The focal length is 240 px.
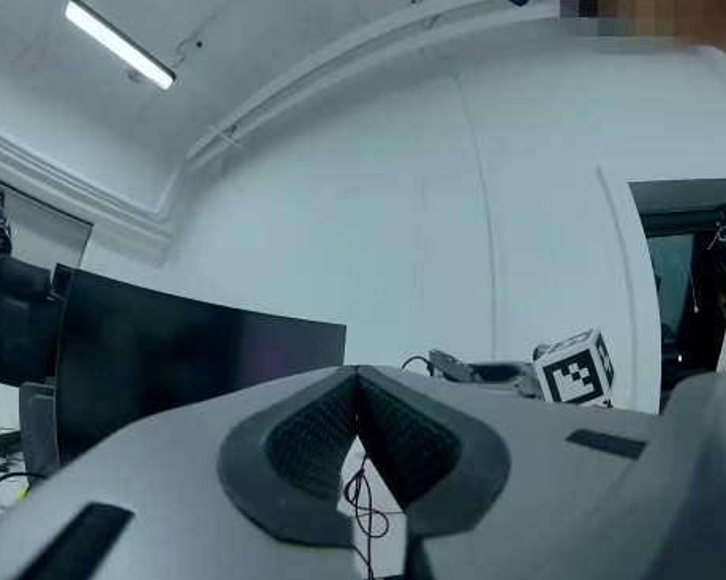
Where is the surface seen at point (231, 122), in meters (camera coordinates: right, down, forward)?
(-1.185, -1.457, 1.633)

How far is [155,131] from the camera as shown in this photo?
193.9 cm

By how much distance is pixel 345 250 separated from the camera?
1.244 m

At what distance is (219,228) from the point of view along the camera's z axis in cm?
204.6

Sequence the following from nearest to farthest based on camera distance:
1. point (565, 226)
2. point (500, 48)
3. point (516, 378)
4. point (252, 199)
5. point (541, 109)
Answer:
point (516, 378), point (565, 226), point (541, 109), point (500, 48), point (252, 199)

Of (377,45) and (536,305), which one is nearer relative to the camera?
(536,305)

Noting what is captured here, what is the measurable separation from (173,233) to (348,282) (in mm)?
2694

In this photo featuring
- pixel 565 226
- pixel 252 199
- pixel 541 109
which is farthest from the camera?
pixel 252 199

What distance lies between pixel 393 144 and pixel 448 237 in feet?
2.290

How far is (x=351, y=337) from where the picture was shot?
1.132 m

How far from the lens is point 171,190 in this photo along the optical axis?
2123mm

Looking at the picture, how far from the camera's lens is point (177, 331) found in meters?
0.301

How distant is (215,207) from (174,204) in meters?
0.728

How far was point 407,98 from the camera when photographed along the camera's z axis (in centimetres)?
123.9

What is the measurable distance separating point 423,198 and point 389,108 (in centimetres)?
80.4

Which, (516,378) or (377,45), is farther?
(377,45)

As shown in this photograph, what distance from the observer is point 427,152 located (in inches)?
43.11

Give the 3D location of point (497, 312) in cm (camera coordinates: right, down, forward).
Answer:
(49.6, 9.3, 83.0)

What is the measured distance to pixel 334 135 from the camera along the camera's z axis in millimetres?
1509

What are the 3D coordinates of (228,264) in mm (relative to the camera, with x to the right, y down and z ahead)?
(-1108, -183, 1807)

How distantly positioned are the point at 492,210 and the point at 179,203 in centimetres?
334.0

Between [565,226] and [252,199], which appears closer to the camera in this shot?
[565,226]

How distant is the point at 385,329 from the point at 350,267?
365 mm
